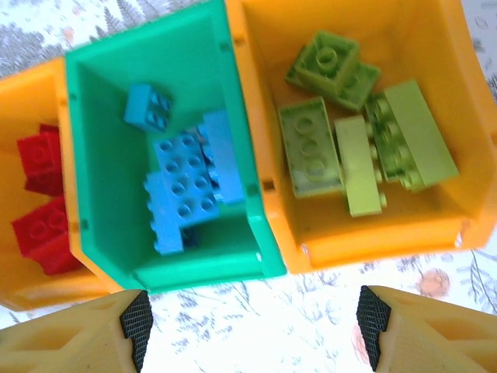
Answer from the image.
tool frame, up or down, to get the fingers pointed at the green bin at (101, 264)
down
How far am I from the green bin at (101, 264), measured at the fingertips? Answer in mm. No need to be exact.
148
